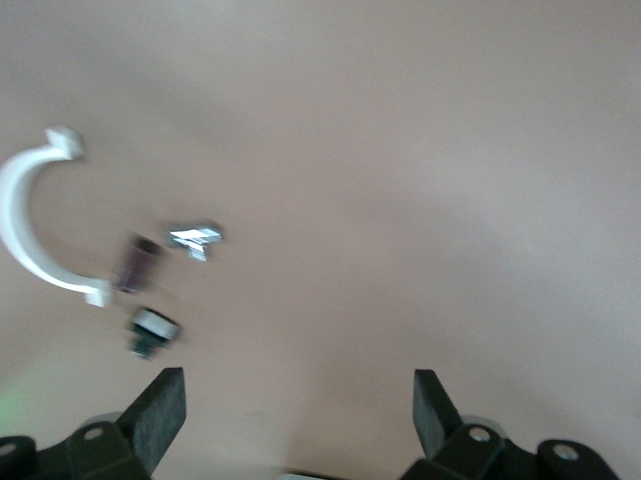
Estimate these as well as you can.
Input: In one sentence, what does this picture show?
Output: It shows a black two-fingered gripper over a pale surface with a white curved piece and a few other small objects on the left.
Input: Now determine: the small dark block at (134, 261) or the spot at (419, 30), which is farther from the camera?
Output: the small dark block at (134, 261)
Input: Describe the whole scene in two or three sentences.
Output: A few small objects lie on a plain, pale beige surface: a white curved piece, a dark cylindrical piece, a shiny silvery piece and a dark piece with a light top. They are grouped on the left, and the rest of the surface is mostly empty. Two black gripper fingers reach in from the bottom edge, and the picture is somewhat blurry.
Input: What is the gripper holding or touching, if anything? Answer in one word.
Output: Nothing
